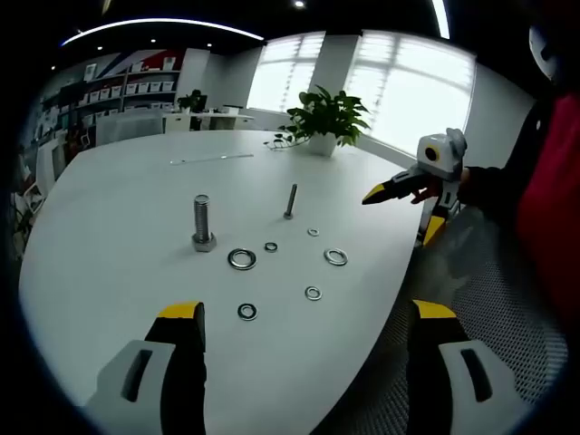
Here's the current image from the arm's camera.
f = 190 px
Question: Estimate the distance from the camera to the spot at 401,313. Use a full sentence.
Answer: The estimated depth of the spot at 401,313 from the camera is 0.202 m.

Question: Estimate the distance from the camera to the spot at 236,205. Use a full sentence.
Answer: The estimated depth of the spot at 236,205 from the camera is 0.330 m.

Question: Estimate the distance from the camera to the spot at 161,295. Use a full sentence.
Answer: The estimated depth of the spot at 161,295 from the camera is 0.146 m.

Question: Estimate the distance from the camera to the spot at 230,195. Use a full sentence.
Answer: The estimated depth of the spot at 230,195 from the camera is 0.356 m.

